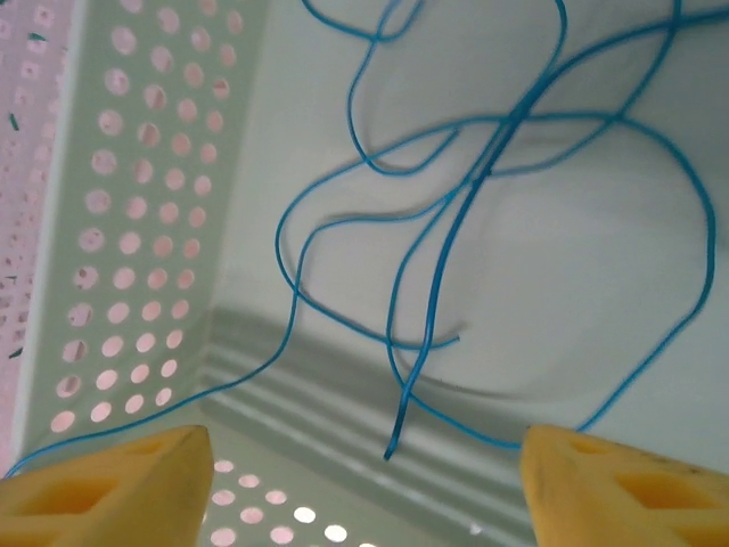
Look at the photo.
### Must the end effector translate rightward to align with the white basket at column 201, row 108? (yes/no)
No.

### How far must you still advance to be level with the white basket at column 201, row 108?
13.4 centimeters.

